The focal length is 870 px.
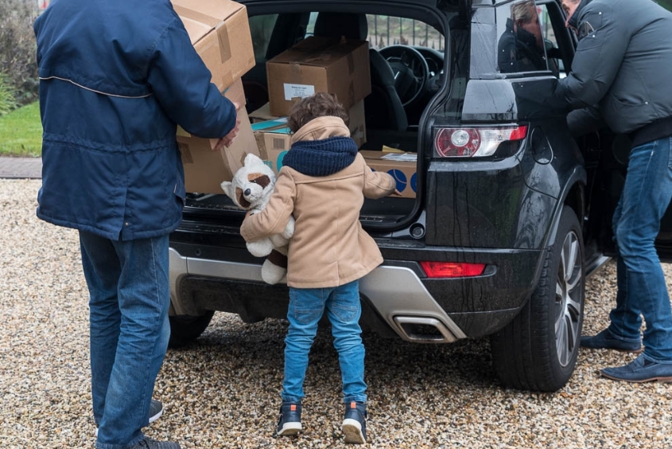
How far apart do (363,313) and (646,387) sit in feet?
4.63

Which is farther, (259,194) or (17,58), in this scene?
(17,58)

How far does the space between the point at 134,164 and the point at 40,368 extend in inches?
67.2

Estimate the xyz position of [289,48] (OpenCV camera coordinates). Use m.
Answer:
(-0.23, -0.88, 4.35)

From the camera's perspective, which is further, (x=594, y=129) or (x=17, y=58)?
(x=17, y=58)

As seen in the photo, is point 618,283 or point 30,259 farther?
point 30,259

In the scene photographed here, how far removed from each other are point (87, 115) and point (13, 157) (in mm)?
6726

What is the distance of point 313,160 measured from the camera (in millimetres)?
3200

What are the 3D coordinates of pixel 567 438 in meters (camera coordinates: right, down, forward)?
(0.90, 0.83, 3.41)

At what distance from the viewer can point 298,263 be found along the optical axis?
10.7 ft

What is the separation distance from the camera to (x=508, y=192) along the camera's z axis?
3.17 meters

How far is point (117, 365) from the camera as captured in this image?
315 cm

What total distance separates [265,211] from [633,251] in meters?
1.77

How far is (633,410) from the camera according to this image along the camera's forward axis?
366cm

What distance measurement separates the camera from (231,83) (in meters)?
3.27

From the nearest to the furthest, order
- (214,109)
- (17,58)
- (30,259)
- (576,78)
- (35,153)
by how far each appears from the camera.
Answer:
(214,109), (576,78), (30,259), (35,153), (17,58)

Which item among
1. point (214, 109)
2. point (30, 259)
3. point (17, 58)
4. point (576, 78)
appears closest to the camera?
point (214, 109)

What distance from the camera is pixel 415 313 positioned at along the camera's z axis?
10.7 feet

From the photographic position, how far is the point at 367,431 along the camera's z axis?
3.46 meters

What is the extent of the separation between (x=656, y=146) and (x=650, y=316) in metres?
0.78

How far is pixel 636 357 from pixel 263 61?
237 cm

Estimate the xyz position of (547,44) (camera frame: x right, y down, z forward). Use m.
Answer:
(1.04, -0.88, 4.27)

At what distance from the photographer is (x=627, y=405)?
3706 millimetres
